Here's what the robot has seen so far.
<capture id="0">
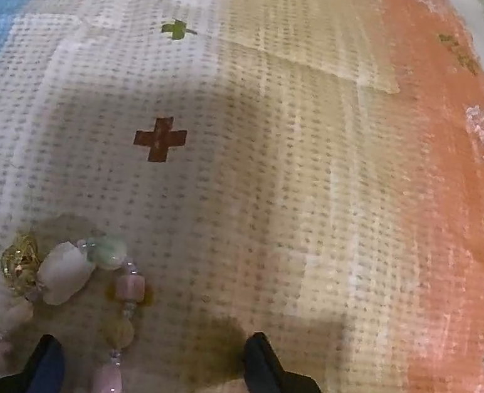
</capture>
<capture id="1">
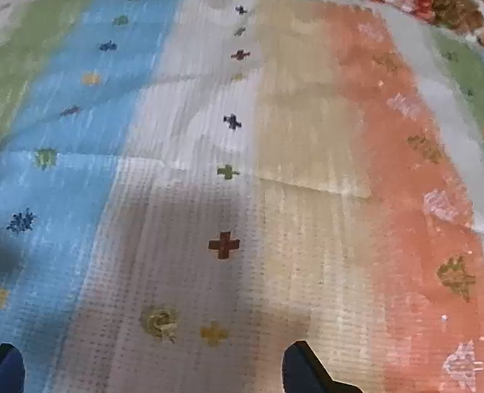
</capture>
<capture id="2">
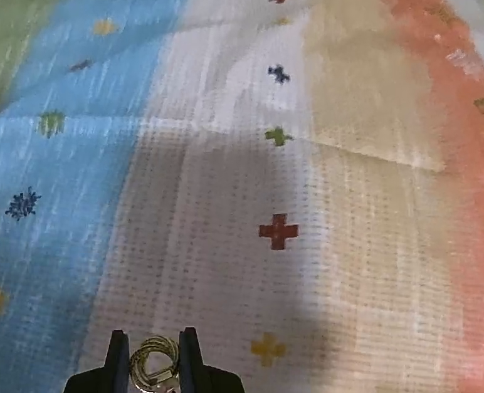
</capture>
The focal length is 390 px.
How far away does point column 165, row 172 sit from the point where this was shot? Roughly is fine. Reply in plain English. The depth is 207 mm.
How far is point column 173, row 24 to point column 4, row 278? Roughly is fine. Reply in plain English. Straight line: 225 mm.
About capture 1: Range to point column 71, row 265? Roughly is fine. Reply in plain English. 222 mm.
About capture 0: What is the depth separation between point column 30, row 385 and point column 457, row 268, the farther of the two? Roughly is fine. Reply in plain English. It's 85 mm deeper.
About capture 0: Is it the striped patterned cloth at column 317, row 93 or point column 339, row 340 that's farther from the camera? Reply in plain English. the striped patterned cloth at column 317, row 93
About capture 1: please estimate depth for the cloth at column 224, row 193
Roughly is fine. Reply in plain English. Looks like 271 mm.
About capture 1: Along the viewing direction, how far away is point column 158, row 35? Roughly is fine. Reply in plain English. I'd say 400 mm.
